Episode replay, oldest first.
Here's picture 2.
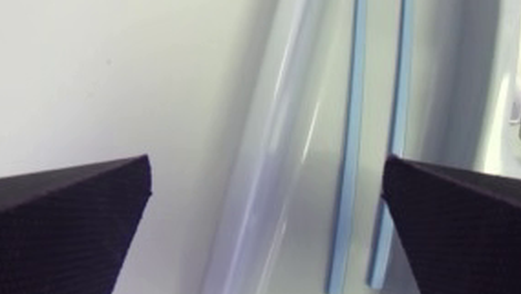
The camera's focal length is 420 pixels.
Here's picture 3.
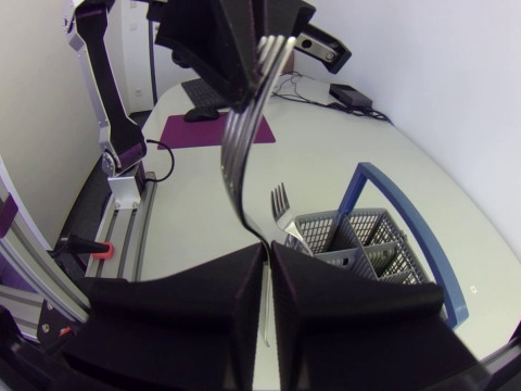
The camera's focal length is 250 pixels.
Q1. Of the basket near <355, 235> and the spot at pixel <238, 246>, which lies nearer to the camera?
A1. The basket near <355, 235> sits closer.

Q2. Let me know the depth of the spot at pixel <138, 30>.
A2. That's 76.9 inches.

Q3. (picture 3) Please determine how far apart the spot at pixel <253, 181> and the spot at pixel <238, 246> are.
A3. Around 7.4 inches.

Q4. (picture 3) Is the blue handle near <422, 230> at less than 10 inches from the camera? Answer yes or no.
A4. Yes

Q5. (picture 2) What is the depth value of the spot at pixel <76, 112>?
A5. About 8.1 inches from the camera.

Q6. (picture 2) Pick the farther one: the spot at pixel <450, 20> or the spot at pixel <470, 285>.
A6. The spot at pixel <450, 20> is the more distant one.

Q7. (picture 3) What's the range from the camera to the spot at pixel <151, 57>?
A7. 84.9 inches, roughly.

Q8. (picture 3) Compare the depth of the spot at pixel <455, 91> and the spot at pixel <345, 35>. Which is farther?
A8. The spot at pixel <345, 35> is the farther one.

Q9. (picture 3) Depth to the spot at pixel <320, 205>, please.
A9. I'd say 20.5 inches.

